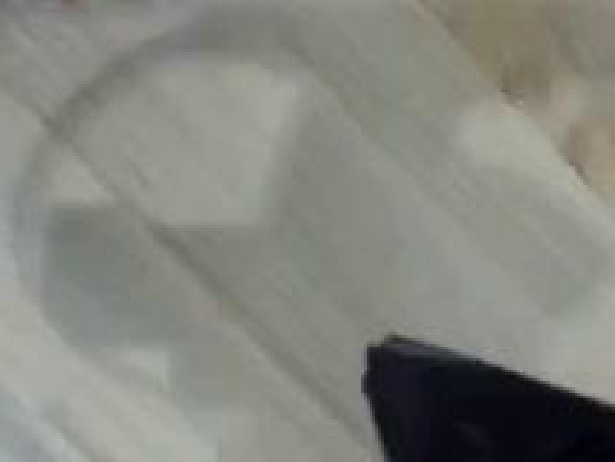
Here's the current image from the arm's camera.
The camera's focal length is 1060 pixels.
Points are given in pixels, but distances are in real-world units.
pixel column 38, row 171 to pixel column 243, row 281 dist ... 9.4 cm
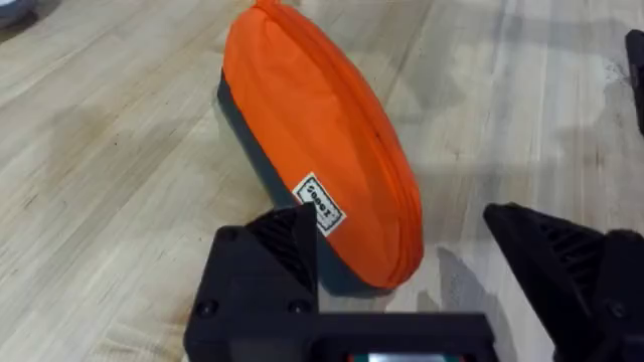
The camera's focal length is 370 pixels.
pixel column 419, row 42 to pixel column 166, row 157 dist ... 29.4 cm
